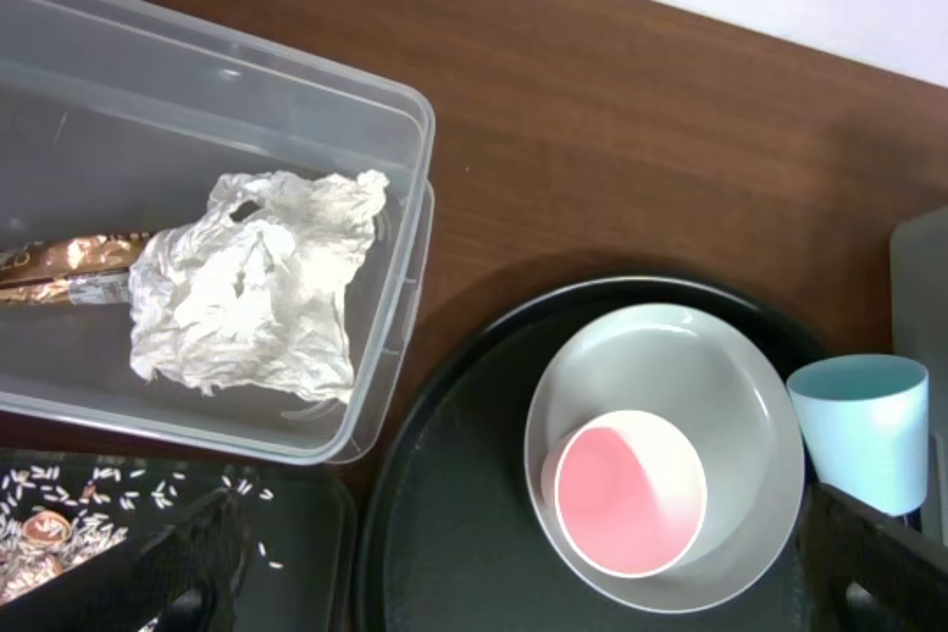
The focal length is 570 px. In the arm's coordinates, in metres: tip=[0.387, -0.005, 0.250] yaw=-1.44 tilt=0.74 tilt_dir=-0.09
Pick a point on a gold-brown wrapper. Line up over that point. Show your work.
Gold-brown wrapper: pixel (72, 271)
Spot straight below the gripper: (438, 481)
Gap right in the image ≈ -0.198 m
Gap up in the image ≈ 0.104 m
Image right, in the arm's axes = (cos(yaw), sin(yaw)) = (cos(-1.44), sin(-1.44)) = (0.130, -0.991)
Image up, in the arm's axes = (-sin(yaw), cos(yaw)) = (0.991, 0.130)
Move = gap right · image right + gap up · image up = -0.198 · (0.130, -0.991) + 0.104 · (0.991, 0.130) = (0.077, 0.210) m
Goal = tip + move = (0.387, -0.005) + (0.077, 0.210) = (0.464, 0.205) m
Length of the move = √(0.077² + 0.210²) = 0.224 m
Already lined up (within 0.02 m)? 0.224 ≥ 0.02, so no
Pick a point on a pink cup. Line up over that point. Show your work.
Pink cup: pixel (645, 529)
Spot straight below the gripper: (438, 481)
Gap right in the image ≈ 0.101 m
Gap up in the image ≈ -0.021 m
Image right, in the arm's axes = (cos(yaw), sin(yaw)) = (cos(-1.44), sin(-1.44)) = (0.130, -0.991)
Image up, in the arm's axes = (-sin(yaw), cos(yaw)) = (0.991, 0.130)
Move = gap right · image right + gap up · image up = 0.101 · (0.130, -0.991) + (-0.021) · (0.991, 0.130) = (-0.008, -0.103) m
Goal = tip + move = (0.387, -0.005) + (-0.008, -0.103) = (0.379, -0.108) m
Length of the move = √((-0.008)² + (-0.103)²) = 0.103 m
Already lined up (within 0.02 m)? 0.103 ≥ 0.02, so no
